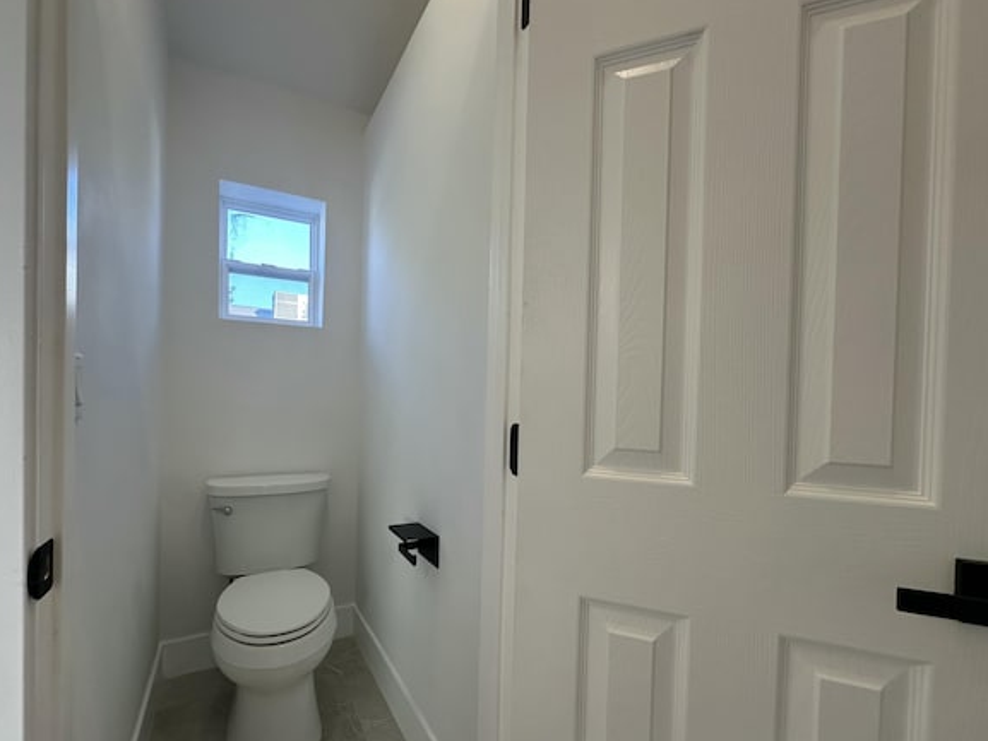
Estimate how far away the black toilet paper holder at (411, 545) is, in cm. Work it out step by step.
Opposite edges: (389, 525), (438, 568)
Real span ~ 20.0 cm
Apparent span = sqrt((438 - 389)**2 + (568 - 525)**2) = 65 px
Focal length ~ 420 px
Depth = focal length * real span / apparent span = 420 * 20.0 / 65 = 129.2 cm
